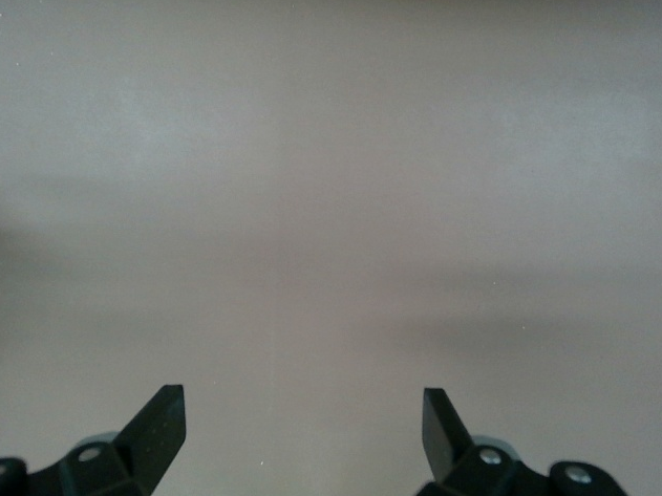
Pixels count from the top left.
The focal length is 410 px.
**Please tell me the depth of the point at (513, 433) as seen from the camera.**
Around 60.0 centimetres

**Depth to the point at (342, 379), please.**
Around 58.2 centimetres

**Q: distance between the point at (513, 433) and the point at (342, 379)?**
Around 27.2 centimetres

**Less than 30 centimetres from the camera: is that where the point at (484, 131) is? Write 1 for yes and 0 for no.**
0

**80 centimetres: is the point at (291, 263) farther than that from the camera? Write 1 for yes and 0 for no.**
0

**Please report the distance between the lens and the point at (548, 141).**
Around 53.1 centimetres

